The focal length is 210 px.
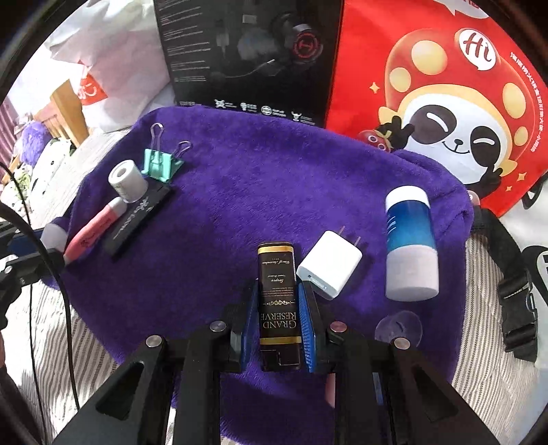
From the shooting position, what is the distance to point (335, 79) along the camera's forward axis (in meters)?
0.135

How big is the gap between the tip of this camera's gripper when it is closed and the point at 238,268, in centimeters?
3.1

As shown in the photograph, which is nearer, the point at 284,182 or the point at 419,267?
the point at 419,267

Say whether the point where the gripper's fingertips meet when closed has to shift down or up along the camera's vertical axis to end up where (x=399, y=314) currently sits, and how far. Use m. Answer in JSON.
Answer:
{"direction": "down", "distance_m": 0.018}

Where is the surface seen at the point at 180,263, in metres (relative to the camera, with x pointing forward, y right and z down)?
(0.136, -0.069, 0.022)

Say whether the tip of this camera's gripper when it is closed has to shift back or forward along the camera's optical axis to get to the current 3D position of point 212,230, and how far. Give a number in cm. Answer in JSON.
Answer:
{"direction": "forward", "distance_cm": 1.9}

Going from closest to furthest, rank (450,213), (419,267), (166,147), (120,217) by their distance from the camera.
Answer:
(419,267) → (450,213) → (120,217) → (166,147)

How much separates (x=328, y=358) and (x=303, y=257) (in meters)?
0.079

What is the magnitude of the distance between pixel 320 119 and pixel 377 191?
96 millimetres

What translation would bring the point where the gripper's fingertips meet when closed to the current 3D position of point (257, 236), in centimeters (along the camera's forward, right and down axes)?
(1.7, -1.6, -3.4)

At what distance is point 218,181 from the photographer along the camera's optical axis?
0.170m

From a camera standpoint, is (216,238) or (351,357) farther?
(216,238)

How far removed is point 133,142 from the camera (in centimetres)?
17.5

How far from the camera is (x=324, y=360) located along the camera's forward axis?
0.210ft

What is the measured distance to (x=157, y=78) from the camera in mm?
193

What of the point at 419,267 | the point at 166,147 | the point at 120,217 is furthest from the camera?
the point at 166,147

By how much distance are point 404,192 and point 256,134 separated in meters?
0.131

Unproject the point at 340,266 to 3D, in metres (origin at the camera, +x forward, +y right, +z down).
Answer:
(0.110, 0.033, 0.018)

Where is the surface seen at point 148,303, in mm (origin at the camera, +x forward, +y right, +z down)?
(121, -91, 50)

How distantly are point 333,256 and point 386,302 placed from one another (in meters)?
0.054

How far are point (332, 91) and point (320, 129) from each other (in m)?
0.042

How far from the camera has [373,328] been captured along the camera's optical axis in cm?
11.5

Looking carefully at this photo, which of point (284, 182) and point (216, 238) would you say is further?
point (284, 182)

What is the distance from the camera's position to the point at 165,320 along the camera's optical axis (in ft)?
0.382

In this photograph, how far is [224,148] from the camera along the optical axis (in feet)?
0.607

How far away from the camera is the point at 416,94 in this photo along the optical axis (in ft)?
0.348

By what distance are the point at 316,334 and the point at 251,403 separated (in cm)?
7.2
